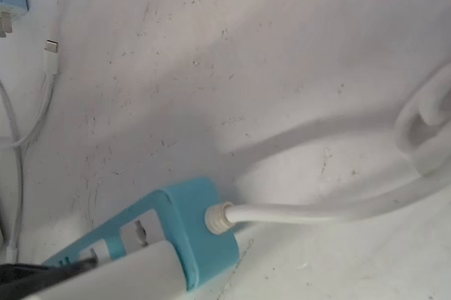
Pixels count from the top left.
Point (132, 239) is 4.8 centimeters above the work surface.
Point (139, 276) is 7.1 centimeters above the work surface.
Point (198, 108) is 0.0 centimeters above the work surface.
